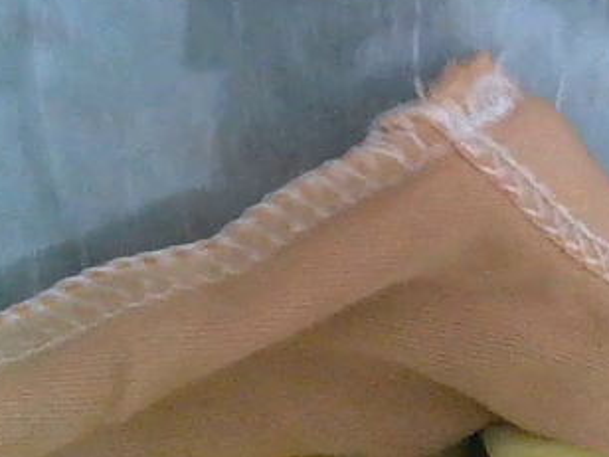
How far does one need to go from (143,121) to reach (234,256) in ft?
0.056

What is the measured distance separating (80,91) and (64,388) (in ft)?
0.100

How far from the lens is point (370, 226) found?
0.079 meters

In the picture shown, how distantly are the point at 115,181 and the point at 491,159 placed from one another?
0.129ft

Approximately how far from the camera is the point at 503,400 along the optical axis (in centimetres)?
8.5

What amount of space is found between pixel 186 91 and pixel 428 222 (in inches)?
1.12

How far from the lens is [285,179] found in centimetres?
8.4

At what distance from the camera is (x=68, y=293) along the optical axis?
0.082m

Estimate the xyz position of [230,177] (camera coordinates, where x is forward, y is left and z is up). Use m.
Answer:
(0.084, 0.008, 0.006)

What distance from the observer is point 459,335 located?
0.276ft

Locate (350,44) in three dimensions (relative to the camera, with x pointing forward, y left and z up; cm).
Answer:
(8.0, -0.5, 1.9)

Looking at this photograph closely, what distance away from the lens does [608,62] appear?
8.0cm

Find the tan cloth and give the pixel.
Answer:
(556, 315)

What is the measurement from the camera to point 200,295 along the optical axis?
0.267 ft

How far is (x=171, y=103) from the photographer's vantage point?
8.2 cm
